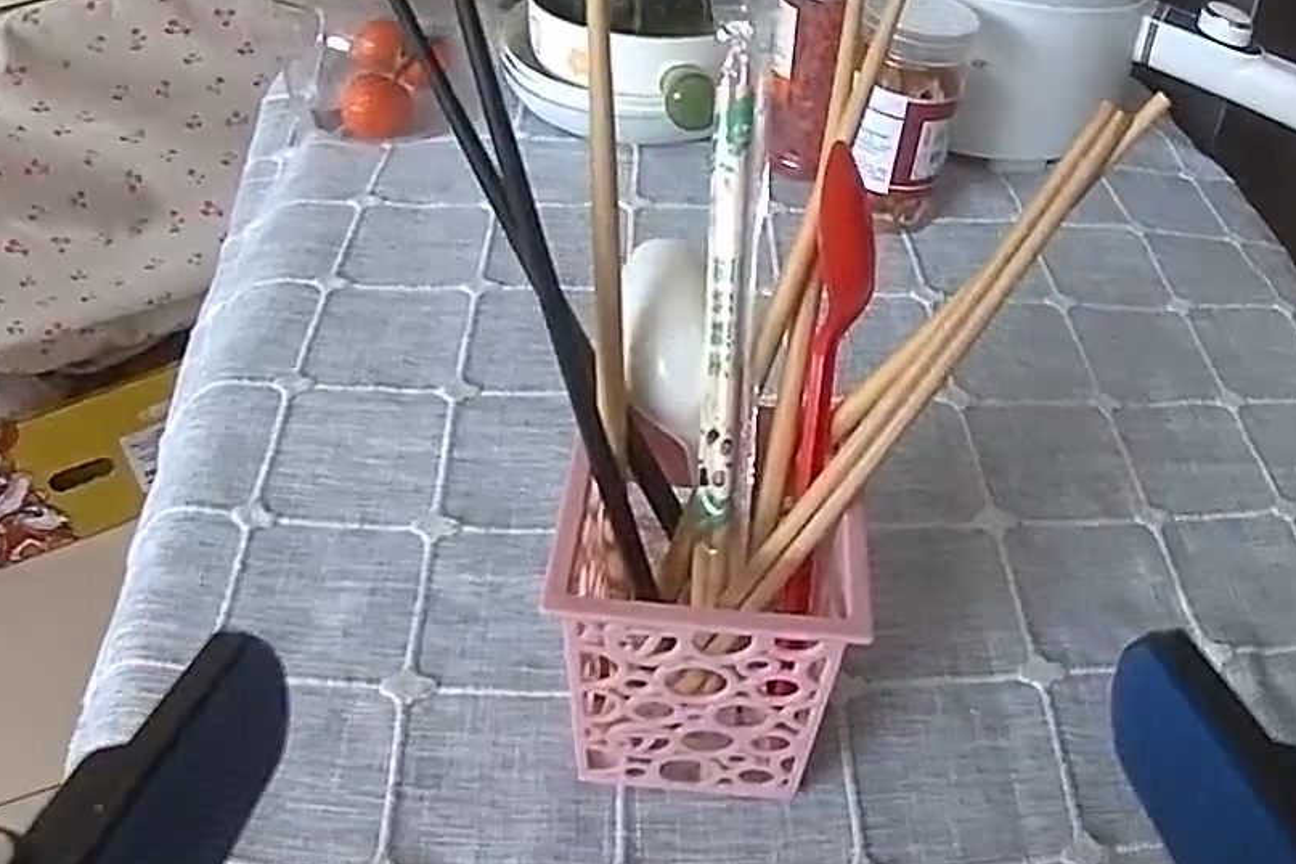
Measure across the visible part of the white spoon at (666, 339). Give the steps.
Physical size ≈ 5.3 cm
Edge pixels: (662, 238), (670, 437)
Apparent size = √((670 - 662)² + (437 - 238)²) = 199 px
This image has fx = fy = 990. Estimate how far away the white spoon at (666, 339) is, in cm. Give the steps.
Distance = focal length · physical size / apparent size = 990 · 5.3 / 199 = 26.4 cm
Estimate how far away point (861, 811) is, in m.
0.277
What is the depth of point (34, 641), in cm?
60.8
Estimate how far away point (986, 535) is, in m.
0.362
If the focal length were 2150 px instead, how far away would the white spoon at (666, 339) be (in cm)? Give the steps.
Distance = focal length · physical size / apparent size = 2150 · 5.3 / 199 = 57.3 cm
